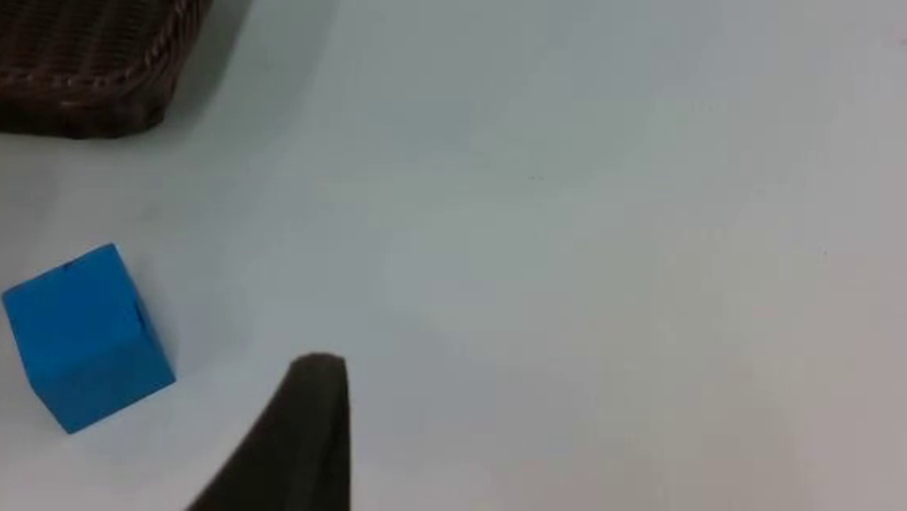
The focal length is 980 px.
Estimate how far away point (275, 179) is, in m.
0.497
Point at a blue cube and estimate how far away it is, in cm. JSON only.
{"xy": [89, 343], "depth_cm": 38.9}
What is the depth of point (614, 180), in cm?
48.0
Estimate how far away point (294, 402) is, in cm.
10.0
